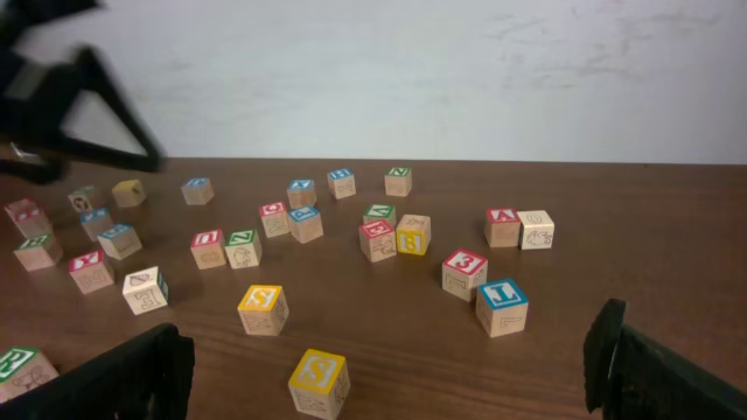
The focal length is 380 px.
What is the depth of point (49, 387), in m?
0.060
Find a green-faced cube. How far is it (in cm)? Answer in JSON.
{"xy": [242, 244], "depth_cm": 40.5}
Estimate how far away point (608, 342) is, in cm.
8.4
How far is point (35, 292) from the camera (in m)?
0.414
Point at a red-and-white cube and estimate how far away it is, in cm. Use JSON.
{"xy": [465, 266], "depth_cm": 33.6}
